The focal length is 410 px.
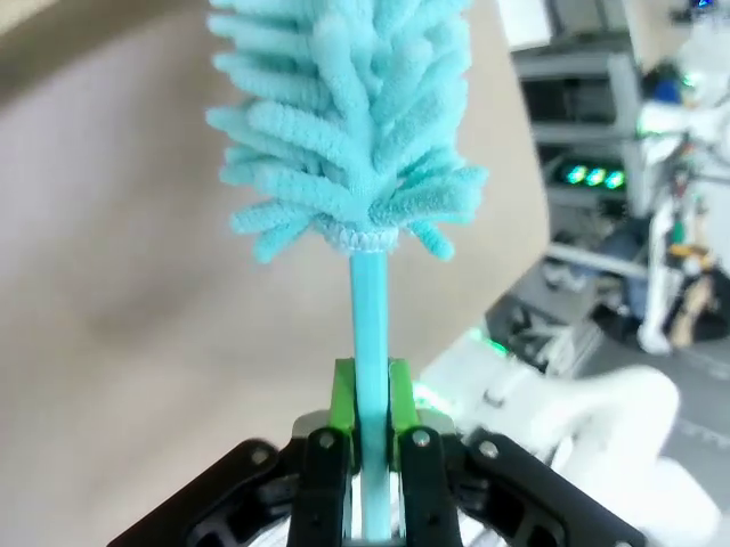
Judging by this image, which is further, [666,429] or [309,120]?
[666,429]

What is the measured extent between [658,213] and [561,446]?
3.918 ft

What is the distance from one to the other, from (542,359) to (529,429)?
121.2 cm

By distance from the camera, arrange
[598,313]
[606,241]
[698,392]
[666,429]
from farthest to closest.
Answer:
[698,392] > [598,313] > [606,241] > [666,429]

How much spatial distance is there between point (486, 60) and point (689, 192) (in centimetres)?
163.7

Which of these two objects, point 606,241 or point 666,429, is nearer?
point 666,429

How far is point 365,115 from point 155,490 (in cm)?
37.8

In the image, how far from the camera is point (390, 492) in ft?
0.41

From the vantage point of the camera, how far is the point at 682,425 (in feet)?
6.91

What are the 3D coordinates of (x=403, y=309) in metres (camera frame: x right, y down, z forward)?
(0.039, 0.031, 0.435)

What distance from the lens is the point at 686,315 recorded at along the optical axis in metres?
1.58

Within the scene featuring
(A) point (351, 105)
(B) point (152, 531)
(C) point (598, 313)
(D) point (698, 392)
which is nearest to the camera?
(B) point (152, 531)

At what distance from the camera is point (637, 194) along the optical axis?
1223 millimetres

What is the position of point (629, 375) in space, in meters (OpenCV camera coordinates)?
(0.355, 0.129, 0.470)

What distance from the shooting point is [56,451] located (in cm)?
25.3

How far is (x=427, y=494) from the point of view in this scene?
0.273 ft

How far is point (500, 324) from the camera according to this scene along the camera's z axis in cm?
185.3

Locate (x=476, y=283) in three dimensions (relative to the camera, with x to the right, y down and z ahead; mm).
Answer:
(136, 4, 497)

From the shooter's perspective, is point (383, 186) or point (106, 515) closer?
point (383, 186)

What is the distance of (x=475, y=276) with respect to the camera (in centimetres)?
49.2

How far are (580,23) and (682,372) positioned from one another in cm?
255.2

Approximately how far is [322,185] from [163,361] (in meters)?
0.27

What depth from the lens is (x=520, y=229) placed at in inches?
20.69
